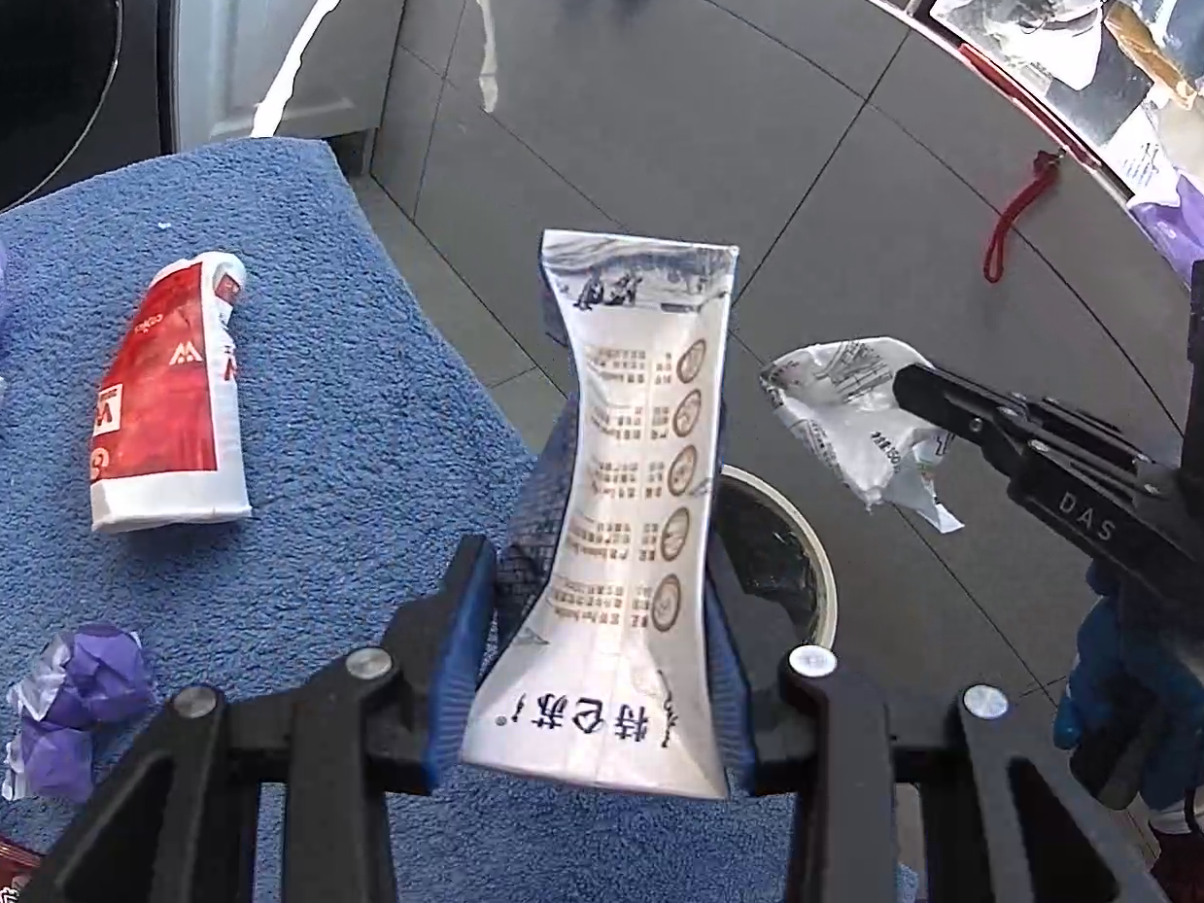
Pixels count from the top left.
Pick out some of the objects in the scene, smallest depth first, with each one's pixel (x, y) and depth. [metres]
- red and white carton: [166, 448]; 0.175 m
- red cord: [1046, 163]; 0.346 m
- trash bin: [776, 555]; 0.587 m

